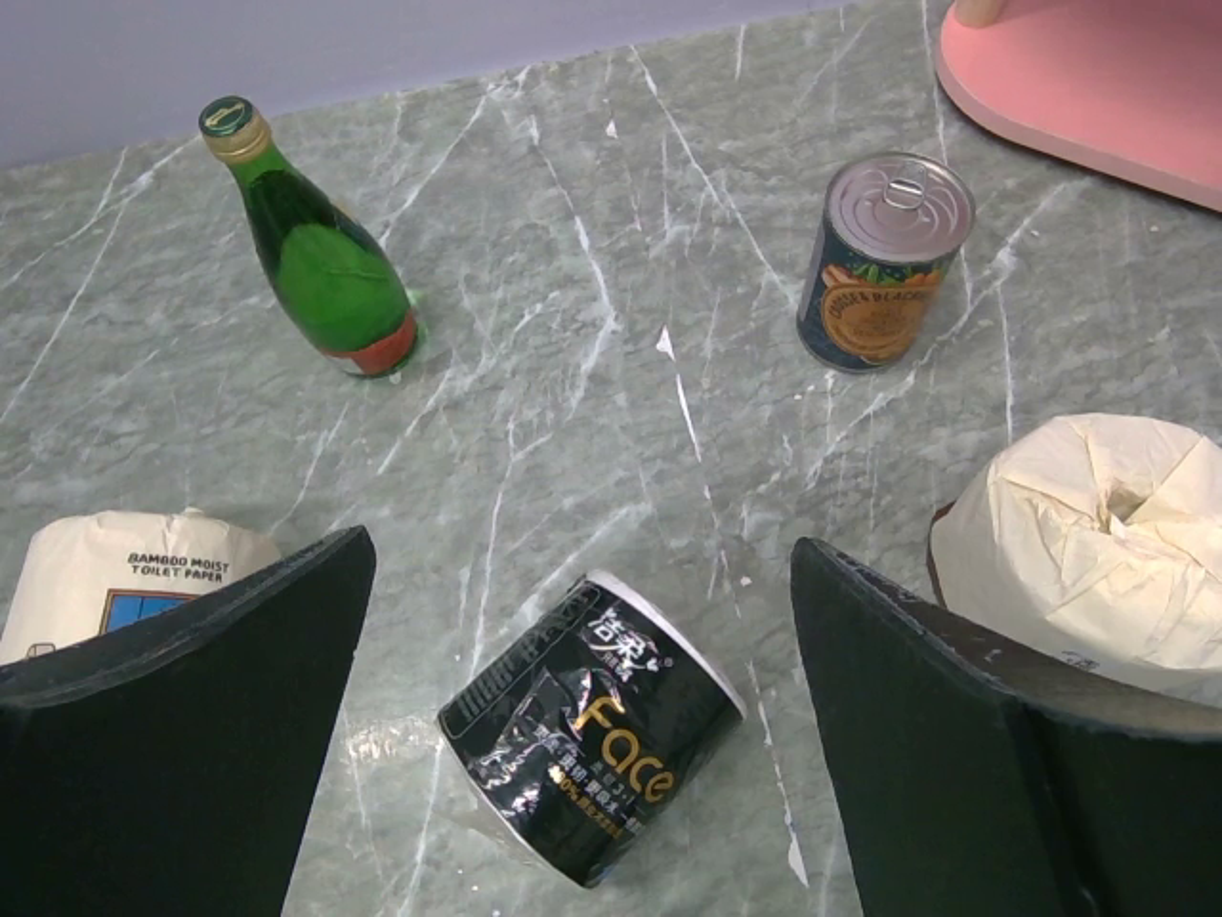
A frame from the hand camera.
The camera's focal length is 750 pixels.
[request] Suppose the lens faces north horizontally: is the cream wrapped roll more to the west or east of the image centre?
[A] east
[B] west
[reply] A
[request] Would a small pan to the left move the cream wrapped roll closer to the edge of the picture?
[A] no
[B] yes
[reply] B
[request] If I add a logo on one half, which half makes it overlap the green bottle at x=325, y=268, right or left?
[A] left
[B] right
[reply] A
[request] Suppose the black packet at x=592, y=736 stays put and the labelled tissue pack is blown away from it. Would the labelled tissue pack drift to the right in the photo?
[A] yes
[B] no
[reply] B
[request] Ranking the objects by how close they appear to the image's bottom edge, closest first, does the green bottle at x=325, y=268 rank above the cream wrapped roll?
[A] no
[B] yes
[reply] A
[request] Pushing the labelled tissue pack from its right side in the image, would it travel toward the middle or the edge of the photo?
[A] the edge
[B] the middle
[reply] A
